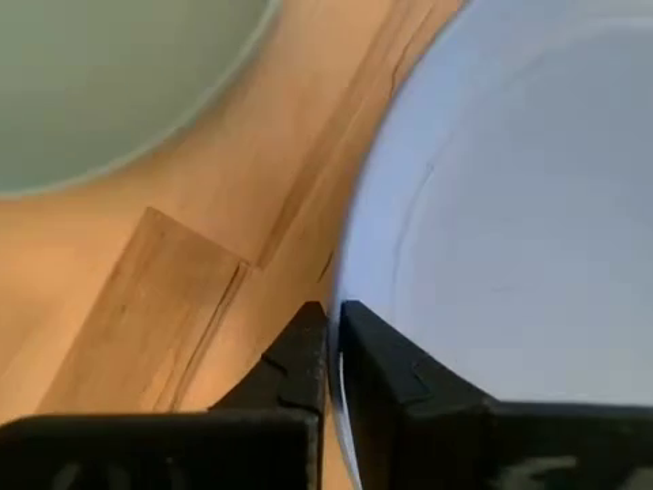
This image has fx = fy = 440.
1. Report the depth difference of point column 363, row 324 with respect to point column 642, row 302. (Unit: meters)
-0.069m
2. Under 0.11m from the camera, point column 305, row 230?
No
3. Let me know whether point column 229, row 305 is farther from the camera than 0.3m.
No
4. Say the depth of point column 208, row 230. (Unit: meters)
0.145m
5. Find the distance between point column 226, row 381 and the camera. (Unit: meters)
0.150m
